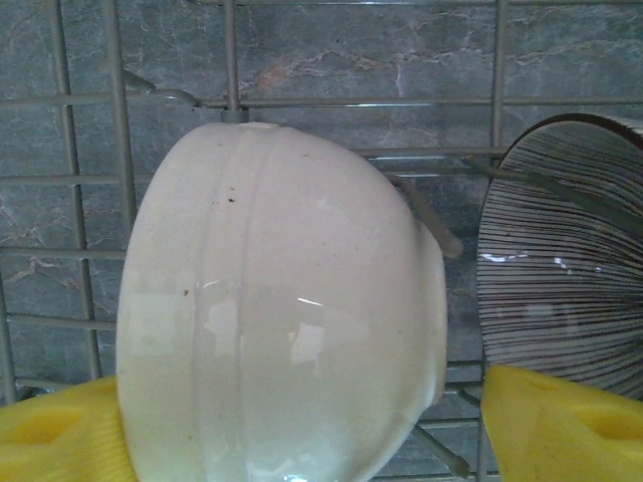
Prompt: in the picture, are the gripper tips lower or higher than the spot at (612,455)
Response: higher

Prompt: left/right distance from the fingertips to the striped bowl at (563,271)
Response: 8.6 centimeters to the right

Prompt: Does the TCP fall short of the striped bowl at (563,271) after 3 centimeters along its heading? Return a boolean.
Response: true

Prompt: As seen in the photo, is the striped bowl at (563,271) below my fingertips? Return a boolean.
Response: false

